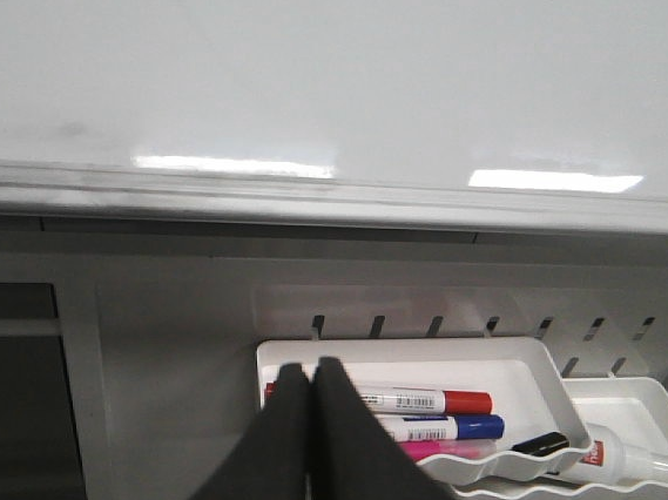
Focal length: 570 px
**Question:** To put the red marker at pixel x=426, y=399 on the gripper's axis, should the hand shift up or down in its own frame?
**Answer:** down

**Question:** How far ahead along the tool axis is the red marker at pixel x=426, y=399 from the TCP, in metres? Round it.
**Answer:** around 0.21 metres

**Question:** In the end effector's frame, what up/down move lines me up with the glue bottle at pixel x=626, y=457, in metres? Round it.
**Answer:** 0.19 metres down

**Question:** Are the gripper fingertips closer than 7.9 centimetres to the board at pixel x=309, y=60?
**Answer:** no

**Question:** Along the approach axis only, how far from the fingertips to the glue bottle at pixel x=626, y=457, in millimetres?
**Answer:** around 204 millimetres

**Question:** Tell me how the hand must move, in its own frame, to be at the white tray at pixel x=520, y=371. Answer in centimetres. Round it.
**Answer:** 15 centimetres to the right, 15 centimetres down and 25 centimetres forward

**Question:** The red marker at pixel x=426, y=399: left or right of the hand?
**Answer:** right

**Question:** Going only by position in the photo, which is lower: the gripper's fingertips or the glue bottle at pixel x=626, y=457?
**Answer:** the glue bottle at pixel x=626, y=457

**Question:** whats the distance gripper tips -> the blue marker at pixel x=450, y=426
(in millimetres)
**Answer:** around 268 millimetres

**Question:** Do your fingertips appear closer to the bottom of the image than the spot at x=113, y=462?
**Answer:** no

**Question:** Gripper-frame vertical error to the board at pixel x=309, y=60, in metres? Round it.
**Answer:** 0.06 metres up

